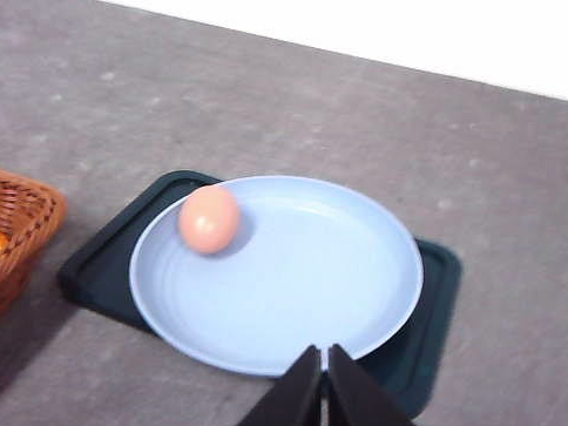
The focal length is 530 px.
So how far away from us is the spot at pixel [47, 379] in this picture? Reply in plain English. 331 millimeters or so.
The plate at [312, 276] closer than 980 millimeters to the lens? yes
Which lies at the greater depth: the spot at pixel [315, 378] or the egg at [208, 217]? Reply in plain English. Farther: the egg at [208, 217]
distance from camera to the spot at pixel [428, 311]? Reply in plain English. Approximately 375 millimeters.
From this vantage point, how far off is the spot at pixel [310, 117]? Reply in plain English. About 599 millimeters from the camera.
